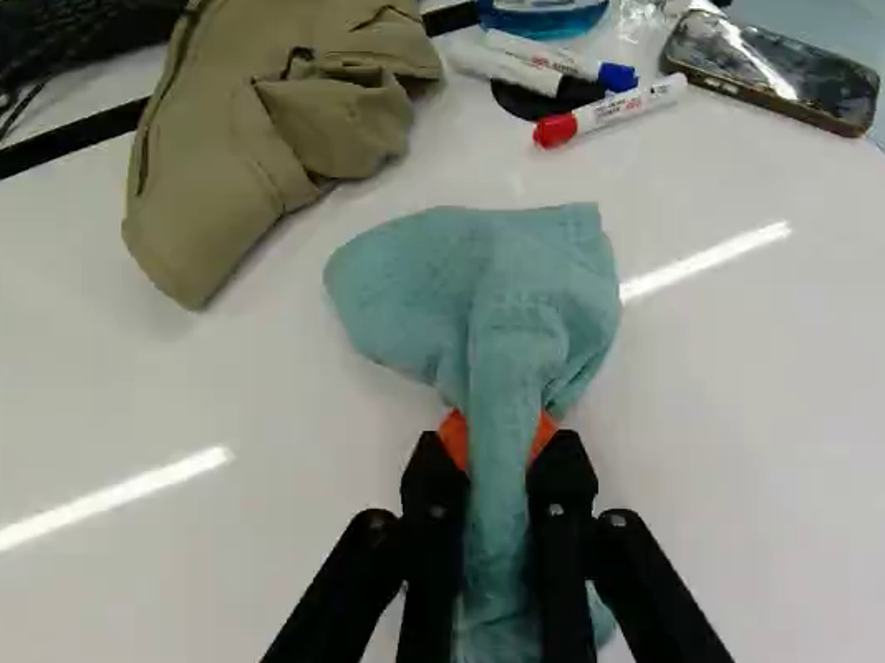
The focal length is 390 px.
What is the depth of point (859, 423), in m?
0.207
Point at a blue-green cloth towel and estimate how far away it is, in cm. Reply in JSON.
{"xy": [494, 295], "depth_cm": 14.1}
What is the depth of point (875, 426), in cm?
20.6
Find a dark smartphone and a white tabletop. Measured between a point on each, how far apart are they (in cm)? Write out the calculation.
Dark smartphone: pixel (774, 72), depth ≈ 29.7 cm
White tabletop: pixel (809, 421), depth ≈ 20.7 cm
Difference in the image plane ≈ 25.7 cm
Depth difference = 29.7 − 20.7 = 9.0 cm
Distance = √(difference in the image plane² + depth difference²) = √(25.7² + 9.0²) = 27.2 cm
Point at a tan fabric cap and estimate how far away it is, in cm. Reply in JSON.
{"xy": [280, 113], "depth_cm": 24.3}
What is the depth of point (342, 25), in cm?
29.2
